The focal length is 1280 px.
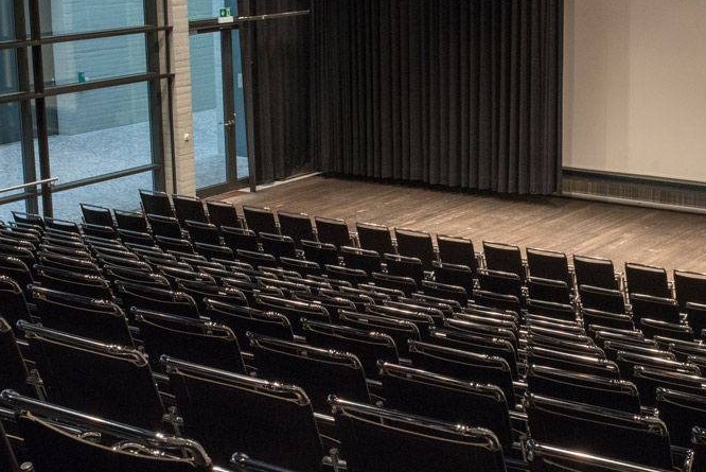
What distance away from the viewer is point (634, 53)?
636 inches

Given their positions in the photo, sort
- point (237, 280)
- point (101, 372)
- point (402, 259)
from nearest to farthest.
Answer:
point (101, 372) → point (237, 280) → point (402, 259)

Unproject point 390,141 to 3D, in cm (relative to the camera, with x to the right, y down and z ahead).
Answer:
(55, -136, 1844)

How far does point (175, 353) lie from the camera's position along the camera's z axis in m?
5.46

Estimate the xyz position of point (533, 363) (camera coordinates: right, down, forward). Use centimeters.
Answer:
(87, 61, 613)

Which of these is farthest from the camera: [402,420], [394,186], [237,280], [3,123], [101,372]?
[394,186]

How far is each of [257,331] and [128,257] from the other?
2.81 m

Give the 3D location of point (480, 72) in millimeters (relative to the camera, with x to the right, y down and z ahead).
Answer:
(1746, -2238, 17397)

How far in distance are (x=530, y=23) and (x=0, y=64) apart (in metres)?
6.62

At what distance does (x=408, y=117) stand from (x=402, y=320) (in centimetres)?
1147

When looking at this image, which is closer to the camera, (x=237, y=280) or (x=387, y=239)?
(x=237, y=280)

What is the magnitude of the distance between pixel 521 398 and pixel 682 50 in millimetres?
10774

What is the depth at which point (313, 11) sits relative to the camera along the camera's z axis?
18641 millimetres

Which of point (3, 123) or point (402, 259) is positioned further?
point (3, 123)

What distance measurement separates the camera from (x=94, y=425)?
10.00ft

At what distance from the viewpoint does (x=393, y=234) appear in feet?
40.8

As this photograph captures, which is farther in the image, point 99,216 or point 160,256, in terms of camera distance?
point 99,216

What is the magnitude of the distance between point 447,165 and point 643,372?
12.2 m

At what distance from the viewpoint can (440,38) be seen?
696 inches

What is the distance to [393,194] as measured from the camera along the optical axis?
58.5 ft

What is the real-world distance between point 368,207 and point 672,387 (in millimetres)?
11435

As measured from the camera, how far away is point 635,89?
16263 mm

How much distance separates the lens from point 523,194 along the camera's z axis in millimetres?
17416
